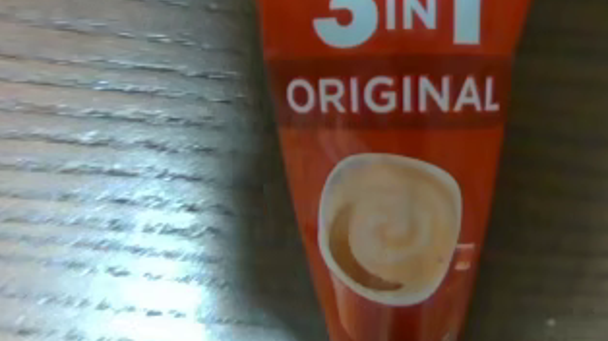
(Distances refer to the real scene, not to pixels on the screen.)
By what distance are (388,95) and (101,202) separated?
4.4 centimetres

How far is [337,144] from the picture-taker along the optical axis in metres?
0.069

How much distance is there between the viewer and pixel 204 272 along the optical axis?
0.297 ft

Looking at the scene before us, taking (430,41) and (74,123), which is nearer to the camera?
(430,41)

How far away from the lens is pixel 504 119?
72 mm

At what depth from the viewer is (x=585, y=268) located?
0.277 ft

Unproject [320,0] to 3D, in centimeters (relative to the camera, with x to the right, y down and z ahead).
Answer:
(0.2, -1.7, 6.7)

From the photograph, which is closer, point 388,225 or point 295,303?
point 388,225

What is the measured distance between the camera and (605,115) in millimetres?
78

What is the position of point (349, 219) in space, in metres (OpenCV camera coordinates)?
(0.005, 0.006, 0.070)

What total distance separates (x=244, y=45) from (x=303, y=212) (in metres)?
0.023

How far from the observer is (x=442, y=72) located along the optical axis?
66 millimetres

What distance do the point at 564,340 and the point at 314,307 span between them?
0.123ft

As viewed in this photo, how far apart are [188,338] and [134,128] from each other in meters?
0.032

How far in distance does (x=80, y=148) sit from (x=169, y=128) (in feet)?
0.040

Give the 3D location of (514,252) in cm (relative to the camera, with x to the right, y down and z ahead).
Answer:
(2.9, 1.1, 8.5)

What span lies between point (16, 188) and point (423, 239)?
0.056m

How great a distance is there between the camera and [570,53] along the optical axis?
0.077m

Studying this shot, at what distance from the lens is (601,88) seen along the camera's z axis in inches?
3.04

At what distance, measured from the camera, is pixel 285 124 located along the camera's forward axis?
0.240ft

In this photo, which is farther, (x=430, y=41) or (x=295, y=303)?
(x=295, y=303)
